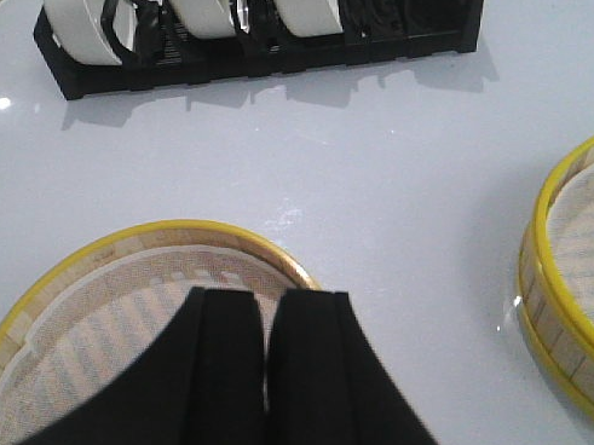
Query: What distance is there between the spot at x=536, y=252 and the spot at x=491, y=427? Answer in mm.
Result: About 106 mm
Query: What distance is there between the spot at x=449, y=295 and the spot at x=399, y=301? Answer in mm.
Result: About 34 mm
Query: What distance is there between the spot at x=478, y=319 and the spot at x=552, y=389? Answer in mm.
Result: About 58 mm
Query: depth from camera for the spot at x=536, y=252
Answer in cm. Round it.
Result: About 36 cm
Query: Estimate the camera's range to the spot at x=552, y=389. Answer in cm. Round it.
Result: About 37 cm
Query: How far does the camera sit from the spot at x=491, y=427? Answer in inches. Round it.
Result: About 14 in
